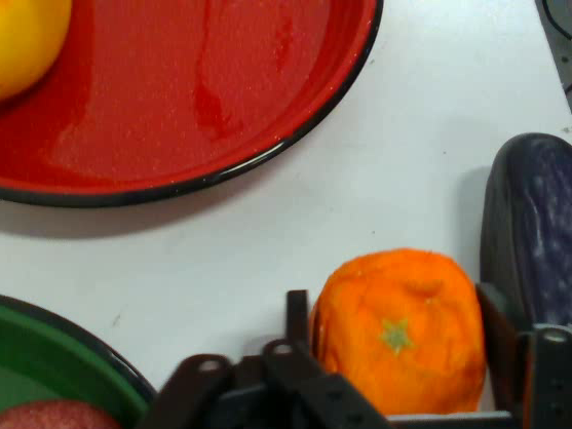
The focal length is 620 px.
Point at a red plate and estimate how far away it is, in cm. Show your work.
Position in the image: (222, 92)
Edges: (0, 103), (336, 103)
Size in pixels = 336 - 0 = 336 px
Real size ≈ 14.9 cm
Depth = focal length · real size / size in pixels = 620 · 14.9 / 336 = 27.5 cm
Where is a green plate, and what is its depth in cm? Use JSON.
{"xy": [26, 333], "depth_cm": 21.0}
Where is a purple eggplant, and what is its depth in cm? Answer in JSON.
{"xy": [541, 236], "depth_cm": 22.7}
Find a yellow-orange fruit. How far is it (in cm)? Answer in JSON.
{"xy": [5, 42], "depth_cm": 25.1}
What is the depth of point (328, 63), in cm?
27.3
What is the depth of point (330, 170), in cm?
27.5
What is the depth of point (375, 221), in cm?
26.5
